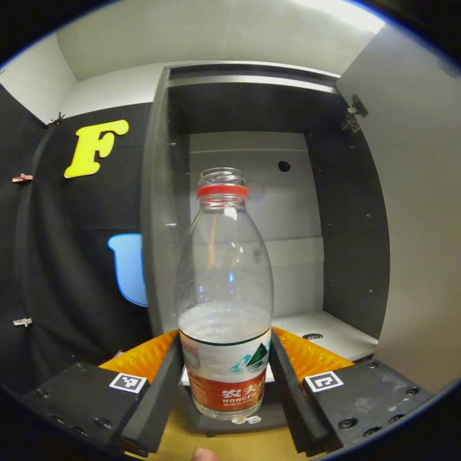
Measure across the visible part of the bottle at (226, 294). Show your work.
Real size ≈ 5.4 cm
Endpoints: (175, 294), (273, 294)
Size in pixels = 273 − 175 = 98 px
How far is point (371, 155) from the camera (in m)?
0.274
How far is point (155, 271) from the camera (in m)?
0.224
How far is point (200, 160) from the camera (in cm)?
55.2
